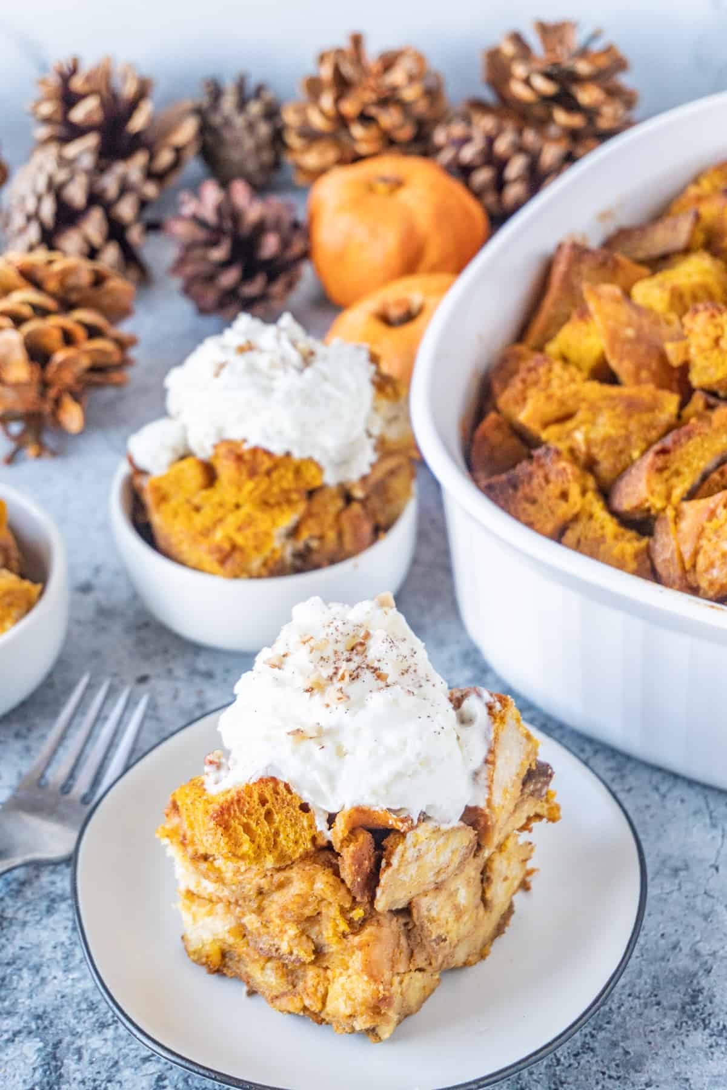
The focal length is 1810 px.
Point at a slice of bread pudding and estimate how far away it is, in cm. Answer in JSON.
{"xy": [353, 825], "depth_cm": 42.2}
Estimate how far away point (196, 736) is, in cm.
49.3
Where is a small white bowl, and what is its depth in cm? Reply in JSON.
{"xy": [249, 596], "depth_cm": 53.4}
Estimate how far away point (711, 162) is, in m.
0.651
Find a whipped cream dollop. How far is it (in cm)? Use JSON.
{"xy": [357, 719], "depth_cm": 42.4}
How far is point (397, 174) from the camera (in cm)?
69.9
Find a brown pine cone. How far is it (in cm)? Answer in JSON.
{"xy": [116, 118], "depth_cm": 75.4}
